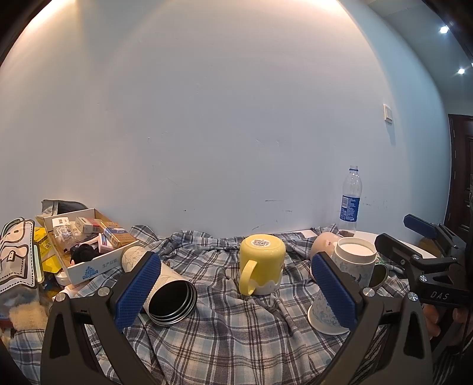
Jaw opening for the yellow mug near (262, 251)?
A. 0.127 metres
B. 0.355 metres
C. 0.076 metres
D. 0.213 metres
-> C. 0.076 metres
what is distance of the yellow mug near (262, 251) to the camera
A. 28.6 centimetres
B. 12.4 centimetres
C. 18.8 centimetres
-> A. 28.6 centimetres
